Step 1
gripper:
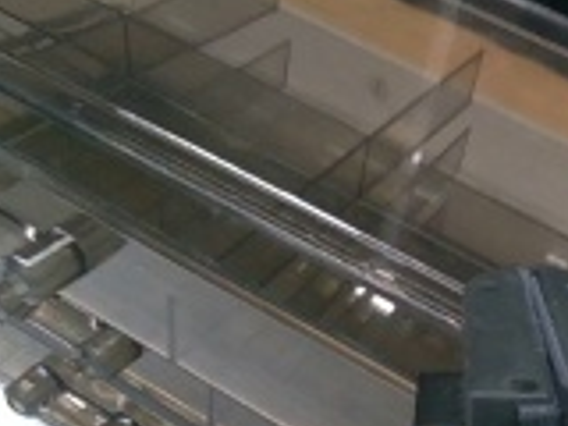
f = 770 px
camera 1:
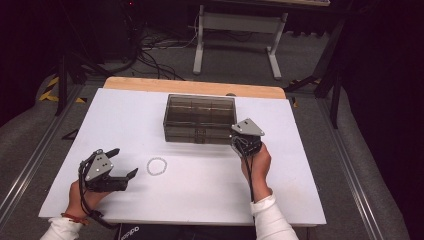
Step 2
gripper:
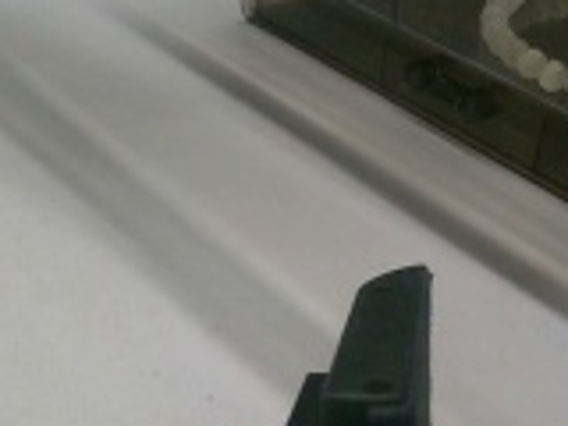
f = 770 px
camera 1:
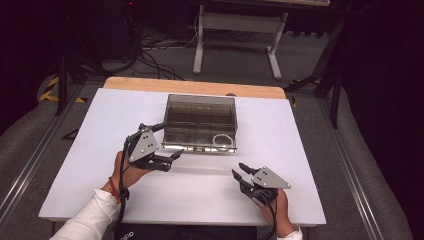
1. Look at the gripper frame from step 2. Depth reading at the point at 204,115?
27.9 centimeters.
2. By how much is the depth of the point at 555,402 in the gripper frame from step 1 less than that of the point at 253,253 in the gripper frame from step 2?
14.5 centimeters.
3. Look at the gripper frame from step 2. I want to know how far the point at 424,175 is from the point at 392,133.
2.8 centimeters.
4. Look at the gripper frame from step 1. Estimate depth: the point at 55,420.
21.1 centimeters.
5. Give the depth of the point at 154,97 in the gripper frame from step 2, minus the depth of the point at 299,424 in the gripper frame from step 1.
13.1 centimeters.
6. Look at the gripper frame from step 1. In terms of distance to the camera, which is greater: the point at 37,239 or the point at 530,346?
The point at 37,239.
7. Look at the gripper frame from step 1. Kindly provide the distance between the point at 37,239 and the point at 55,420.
6.0 centimeters.
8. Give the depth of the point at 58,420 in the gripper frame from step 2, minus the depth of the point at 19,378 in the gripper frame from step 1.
-3.9 centimeters.
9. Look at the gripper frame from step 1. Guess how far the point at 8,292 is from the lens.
19.0 centimeters.
